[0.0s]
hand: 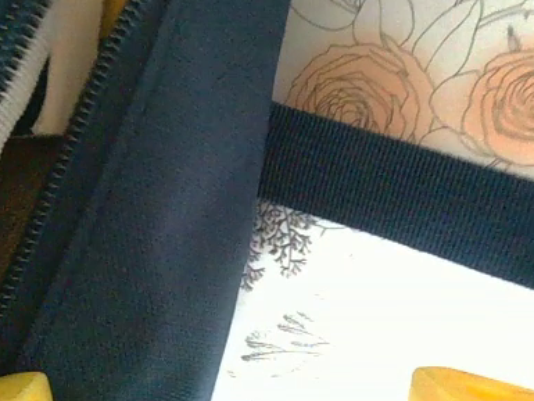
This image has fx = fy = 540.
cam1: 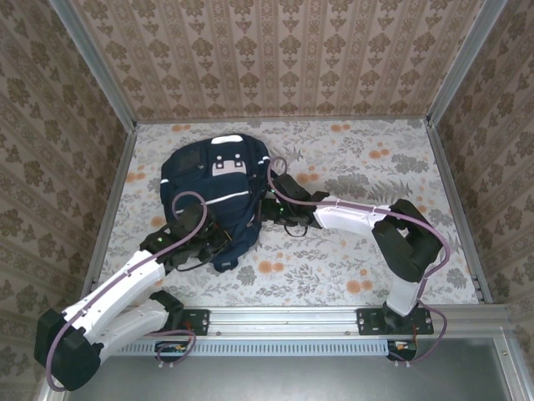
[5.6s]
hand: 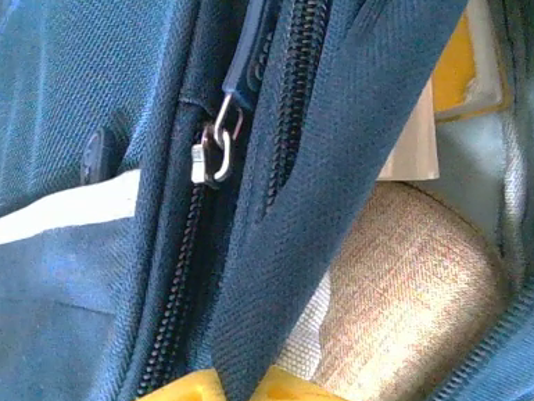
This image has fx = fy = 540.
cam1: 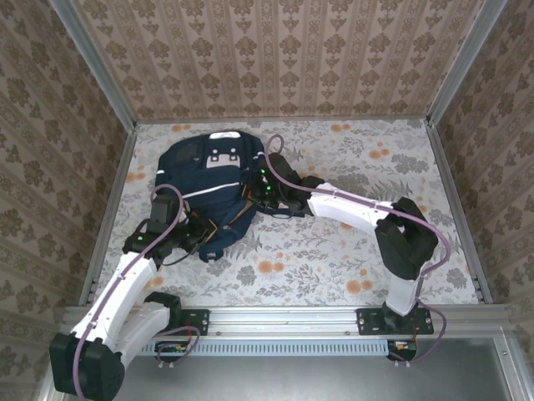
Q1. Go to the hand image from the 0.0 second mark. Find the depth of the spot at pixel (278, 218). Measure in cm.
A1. 15 centimetres

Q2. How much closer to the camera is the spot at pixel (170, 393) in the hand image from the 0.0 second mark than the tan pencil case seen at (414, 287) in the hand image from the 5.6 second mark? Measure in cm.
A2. 2 centimetres

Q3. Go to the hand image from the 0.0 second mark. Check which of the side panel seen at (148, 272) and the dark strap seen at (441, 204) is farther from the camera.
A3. the dark strap

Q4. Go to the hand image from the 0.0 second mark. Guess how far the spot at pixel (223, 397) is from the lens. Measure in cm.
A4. 17 centimetres

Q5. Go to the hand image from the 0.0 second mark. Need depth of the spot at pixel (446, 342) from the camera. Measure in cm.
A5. 13 centimetres

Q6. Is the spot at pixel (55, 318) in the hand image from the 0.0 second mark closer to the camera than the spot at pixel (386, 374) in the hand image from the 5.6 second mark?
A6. yes

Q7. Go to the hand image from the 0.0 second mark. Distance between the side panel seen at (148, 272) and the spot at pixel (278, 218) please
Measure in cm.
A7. 6 centimetres

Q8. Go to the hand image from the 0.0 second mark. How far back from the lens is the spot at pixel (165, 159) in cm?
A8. 10 centimetres

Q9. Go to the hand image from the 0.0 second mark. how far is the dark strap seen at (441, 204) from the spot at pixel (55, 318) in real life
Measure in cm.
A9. 9 centimetres

